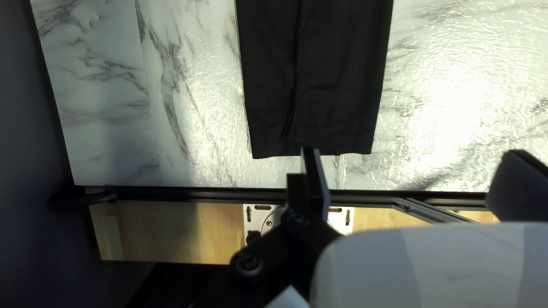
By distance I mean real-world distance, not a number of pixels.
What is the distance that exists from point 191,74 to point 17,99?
0.260 m

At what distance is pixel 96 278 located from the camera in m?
0.644

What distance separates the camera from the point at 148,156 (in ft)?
1.701

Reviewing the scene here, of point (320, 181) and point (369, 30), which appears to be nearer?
point (320, 181)

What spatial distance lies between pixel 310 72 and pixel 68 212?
0.492m

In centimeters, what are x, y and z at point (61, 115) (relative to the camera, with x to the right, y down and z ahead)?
(-34.5, -7.7, 50.6)

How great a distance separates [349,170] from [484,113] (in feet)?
0.682

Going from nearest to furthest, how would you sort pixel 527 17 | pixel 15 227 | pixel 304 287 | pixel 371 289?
pixel 371 289 → pixel 304 287 → pixel 527 17 → pixel 15 227

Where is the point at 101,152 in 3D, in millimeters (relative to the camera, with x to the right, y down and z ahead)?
(-290, -18, 523)

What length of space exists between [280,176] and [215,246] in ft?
0.621

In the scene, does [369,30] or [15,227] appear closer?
[369,30]

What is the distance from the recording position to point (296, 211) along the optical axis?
11.2cm

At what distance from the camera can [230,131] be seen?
1.617 ft

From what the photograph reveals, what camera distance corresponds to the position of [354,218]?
0.527 m

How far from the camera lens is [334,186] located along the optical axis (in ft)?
1.672

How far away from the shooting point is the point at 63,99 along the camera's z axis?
49.7cm

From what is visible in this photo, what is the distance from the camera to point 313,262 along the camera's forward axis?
0.095 m

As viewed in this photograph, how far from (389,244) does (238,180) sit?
0.451 m

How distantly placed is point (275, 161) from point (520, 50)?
371mm

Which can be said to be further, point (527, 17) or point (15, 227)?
point (15, 227)

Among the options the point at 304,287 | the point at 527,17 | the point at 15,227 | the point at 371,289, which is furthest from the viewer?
the point at 15,227

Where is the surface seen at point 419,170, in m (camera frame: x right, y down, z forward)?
(0.226, 0.013, 0.489)

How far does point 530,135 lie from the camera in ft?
1.499
